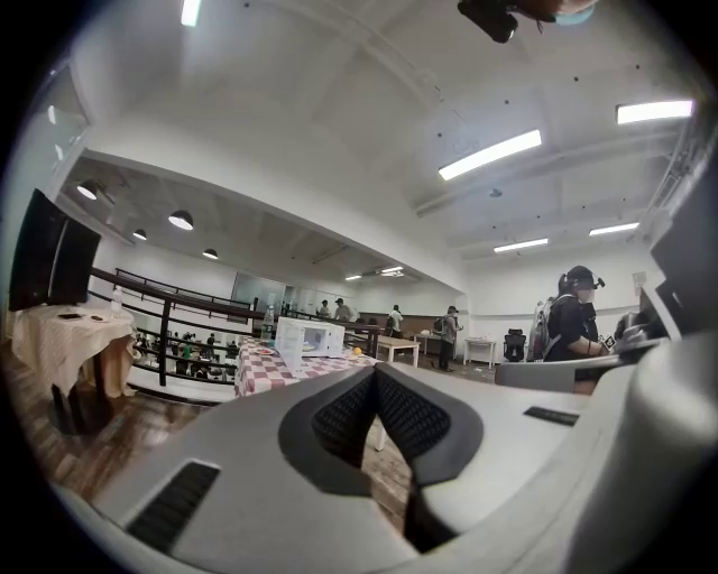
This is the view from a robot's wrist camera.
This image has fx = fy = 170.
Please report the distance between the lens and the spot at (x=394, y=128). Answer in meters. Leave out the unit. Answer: 1.87
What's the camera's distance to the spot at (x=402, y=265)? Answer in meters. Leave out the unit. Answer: 3.13
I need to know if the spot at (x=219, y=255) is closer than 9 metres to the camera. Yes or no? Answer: Yes
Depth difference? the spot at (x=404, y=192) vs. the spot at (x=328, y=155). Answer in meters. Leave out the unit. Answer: 0.97
